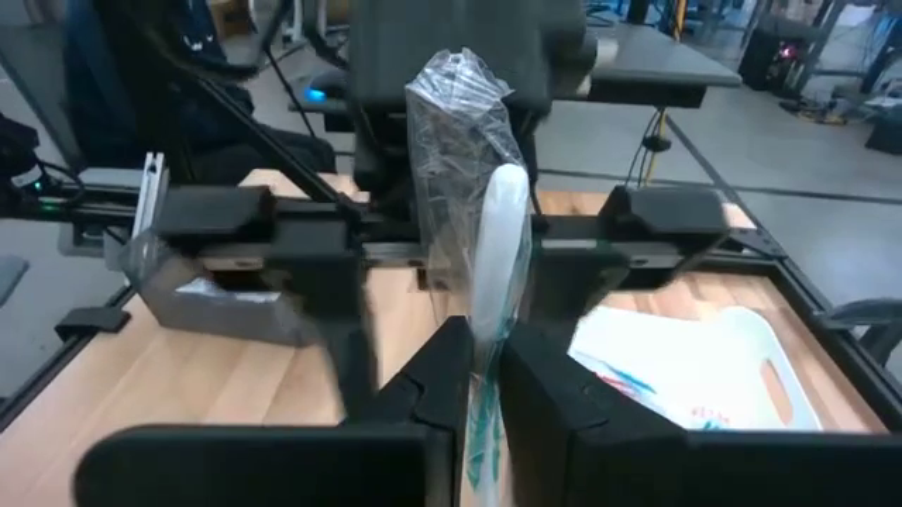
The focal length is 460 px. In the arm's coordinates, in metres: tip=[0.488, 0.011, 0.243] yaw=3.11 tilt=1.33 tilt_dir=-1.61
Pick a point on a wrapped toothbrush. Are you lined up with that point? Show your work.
Wrapped toothbrush: pixel (488, 282)
Where the gripper would land if lowered straight down: (491, 333)
Offset right in the picture ≈ -0.003 m
Offset up in the picture ≈ -0.004 m
Picture right, in the arm's axes = (cos(yaw), sin(yaw)) = (cos(3.11), sin(3.11)) = (-1.000, 0.032)
Picture up, in the arm's axes = (-sin(yaw), cos(yaw)) = (-0.032, -1.000)
Move = offset right · picture right + offset up · picture up = -0.003 · (-1.000, 0.032) + (-0.004) · (-0.032, -1.000) = (0.003, 0.004) m
New position = tip + move = (0.488, 0.011) + (0.003, 0.004) = (0.491, 0.015) m
Length of the move = √(0.003² + 0.004²) = 0.005 m
Lined up (within 0.02 m)? 0.005 < 0.02, so yes
